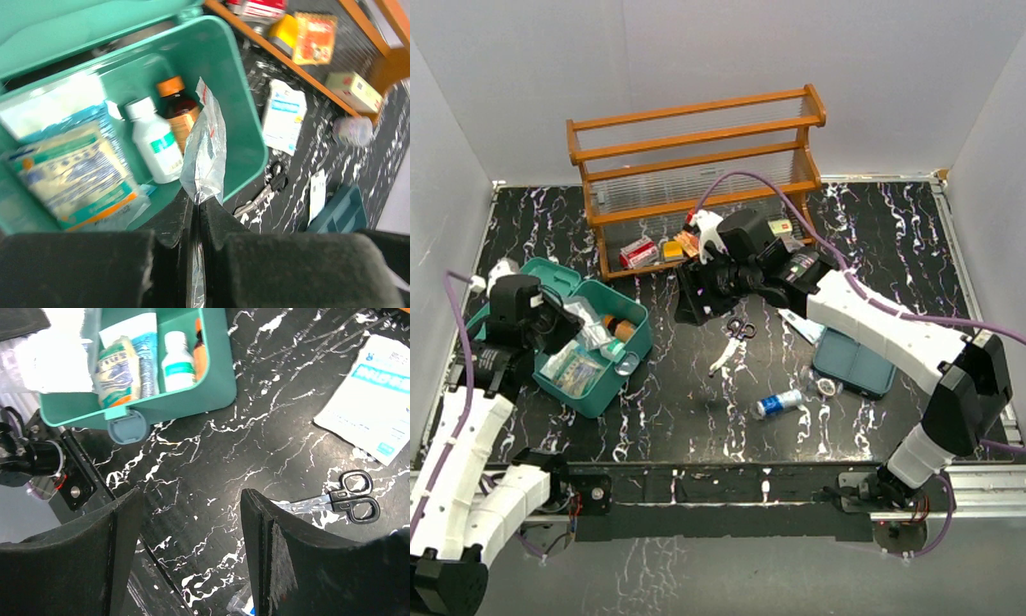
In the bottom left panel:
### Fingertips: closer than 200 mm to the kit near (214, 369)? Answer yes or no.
Yes

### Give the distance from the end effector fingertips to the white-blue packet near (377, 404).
238 mm

